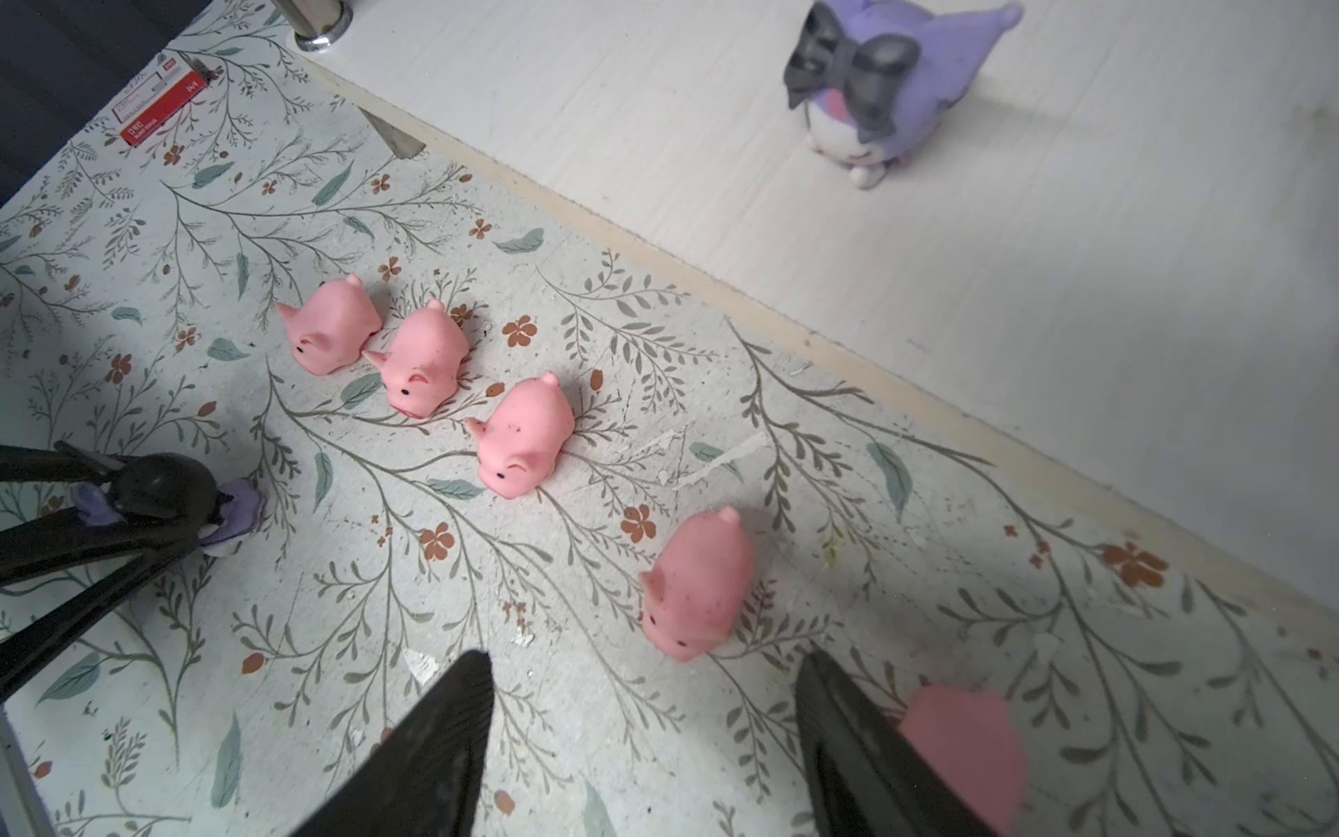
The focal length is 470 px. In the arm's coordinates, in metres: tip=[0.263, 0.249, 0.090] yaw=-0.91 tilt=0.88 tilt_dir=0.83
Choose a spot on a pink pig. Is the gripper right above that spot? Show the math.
Pink pig: pixel (699, 579)
Where the gripper would land: (678, 654)
Error right in the image ≈ 0.008 m
Error up in the image ≈ 0.022 m
Image right, in the arm's axes = (cos(yaw), sin(yaw)) = (cos(-0.91), sin(-0.91)) = (0.614, -0.790)
Image up, in the arm's axes = (-sin(yaw), cos(yaw)) = (0.790, 0.614)
Move = error right × image right + error up × image up = 0.008 × (0.614, -0.790) + 0.022 × (0.790, 0.614) = (0.022, 0.007) m
New position = tip + move = (0.263, 0.249) + (0.022, 0.007) = (0.285, 0.256) m
Length of the move = √(0.022² + 0.007²) = 0.023 m
Lined up (within 0.02 m)? 0.023 ≥ 0.02, so no
